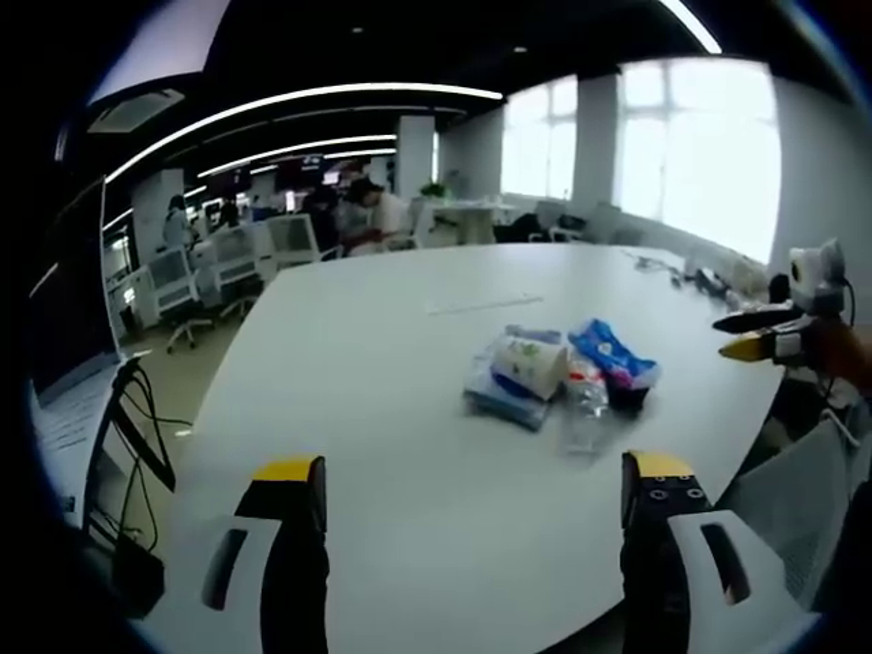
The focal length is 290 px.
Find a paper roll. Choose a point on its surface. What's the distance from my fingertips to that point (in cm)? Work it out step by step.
Where the fingertips would meet: pixel (459, 447), depth: about 12.4 cm
Paper roll: pixel (534, 364), depth: about 34.9 cm
Ahead = object depth - fingertip depth = 34.9 - 12.4 = 22.5 cm
Right of the fingertips: about 8.8 cm
Down from the fingertips: about -1.5 cm
Distance = sqrt(ahead^2 + right^2 + down^2) = sqrt(22.5^2 + 8.8^2 + (-1.5)^2) = 24.2 cm
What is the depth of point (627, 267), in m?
1.053
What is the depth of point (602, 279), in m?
0.866
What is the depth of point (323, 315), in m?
0.594
